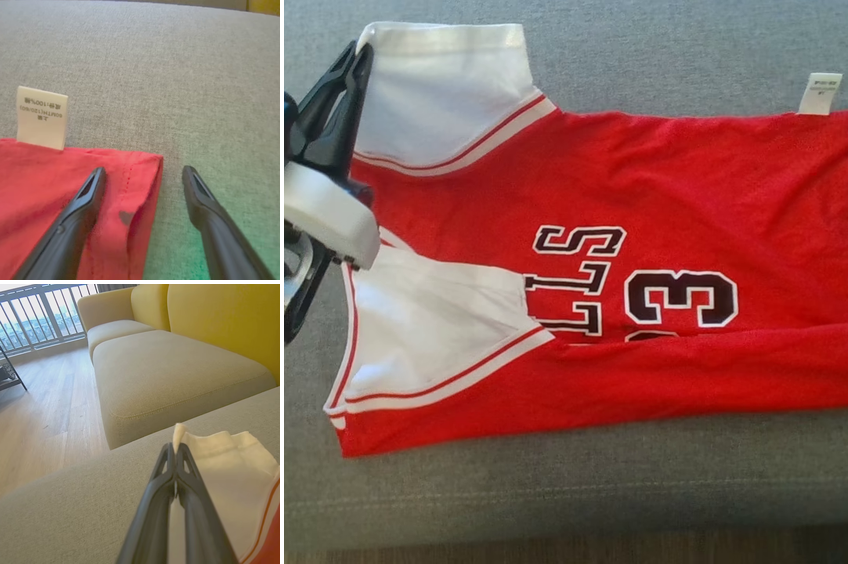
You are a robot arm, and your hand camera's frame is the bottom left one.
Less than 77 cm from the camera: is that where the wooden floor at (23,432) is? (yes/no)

No.

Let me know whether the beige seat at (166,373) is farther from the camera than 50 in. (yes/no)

No.

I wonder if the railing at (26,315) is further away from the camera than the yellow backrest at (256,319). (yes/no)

Yes.

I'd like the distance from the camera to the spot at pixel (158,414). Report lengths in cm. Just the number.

52

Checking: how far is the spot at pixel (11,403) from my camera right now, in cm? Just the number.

188

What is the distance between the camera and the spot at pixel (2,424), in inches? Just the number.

61

